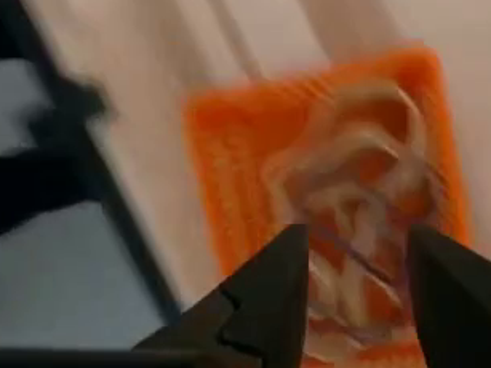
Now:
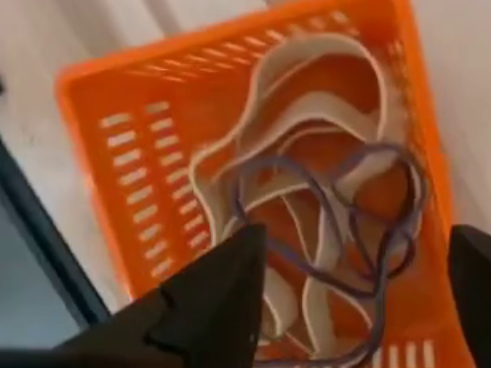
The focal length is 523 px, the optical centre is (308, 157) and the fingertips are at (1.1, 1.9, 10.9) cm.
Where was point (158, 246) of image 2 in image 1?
[240, 238]
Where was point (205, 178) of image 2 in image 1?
[279, 187]
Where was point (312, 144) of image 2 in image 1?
[362, 164]
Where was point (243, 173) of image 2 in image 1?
[311, 183]
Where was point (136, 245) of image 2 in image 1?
[226, 236]
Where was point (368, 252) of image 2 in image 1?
[396, 246]
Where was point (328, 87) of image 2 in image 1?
[371, 120]
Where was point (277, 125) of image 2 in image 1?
[338, 148]
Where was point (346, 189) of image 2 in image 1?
[385, 197]
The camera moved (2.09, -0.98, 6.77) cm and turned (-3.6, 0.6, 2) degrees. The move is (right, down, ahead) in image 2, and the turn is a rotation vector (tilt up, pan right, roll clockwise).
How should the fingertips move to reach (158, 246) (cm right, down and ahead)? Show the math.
Same point in image 1: (240, 238)
Lens distortion: small
Without the rotation = (240, 238) rotated by (3.6, -0.6, -2) degrees = (237, 207)
Parallax in x = 237 - 158 = 79 px
Pixels from centre = 237 - 308 = -71 px
Depth = (focal length * move right - pixels from centre * move ahead) / parallax = (523 * 2.09 - (-71) * 6.77) / 79 = (1093.07 - (-480.67)) / 79 = 1573.74 / 79 = 19.9 cm
Right of the camera = (x - centre x) * depth / focal length = (158 - 308) * 19.9 / 523 = -5.7 cm
Down from the camera = (y - centre y) * depth / focal length = (246 - 157) * 19.9 / 523 = 3.4 cm
From the fingertips = (right, down, depth) - fingertips = (-5.7, 3.4, 19.9) - (1.1, 1.9, 10.9) = (-6.8, 1.5, 9.0) cm
Between the fingers? no
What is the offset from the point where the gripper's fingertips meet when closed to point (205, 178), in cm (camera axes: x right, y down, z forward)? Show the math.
Same point in image 1: (279, 187)
Lens distortion: small
Without the rotation = (279, 187) rotated by (3.6, -0.6, -2) degrees = (274, 155)
Parallax in x = 274 - 205 = 69 px
Pixels from centre = 274 - 308 = -34 px
Depth = (focal length * move right - pixels from centre * move ahead) / parallax = (523 * 2.09 - (-34) * 6.77) / 69 = (1093.07 - (-230.18)) / 69 = 1323.25 / 69 = 19.2 cm
Right of the camera = (x - centre x) * depth / focal length = (205 - 308) * 19.2 / 523 = -3.8 cm
Down from the camera = (y - centre y) * depth / focal length = (178 - 157) * 19.2 / 523 = 0.8 cm
From the fingertips = (right, down, depth) - fingertips = (-3.8, 0.8, 19.2) - (1.1, 1.9, 10.9) = (-4.9, -1.1, 8.3) cm
Between the fingers? no
